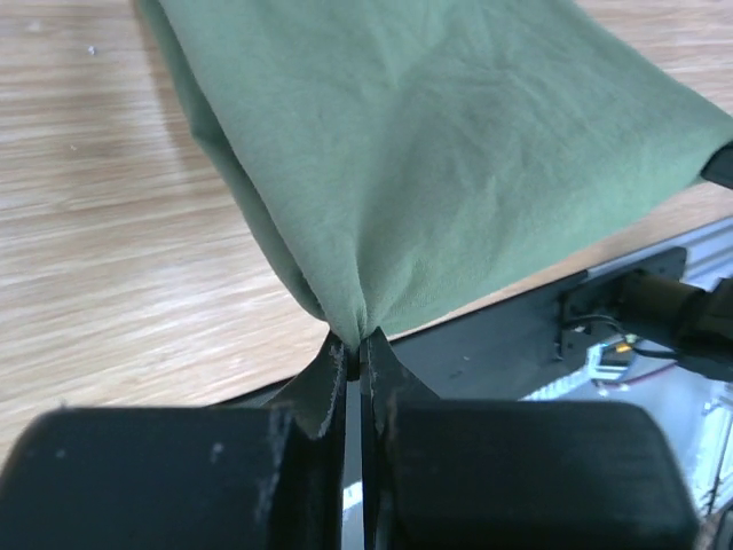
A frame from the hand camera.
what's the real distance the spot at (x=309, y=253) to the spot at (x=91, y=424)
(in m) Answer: Around 0.133 metres
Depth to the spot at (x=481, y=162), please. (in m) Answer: Around 0.211 metres
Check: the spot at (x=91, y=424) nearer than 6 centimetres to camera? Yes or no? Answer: Yes
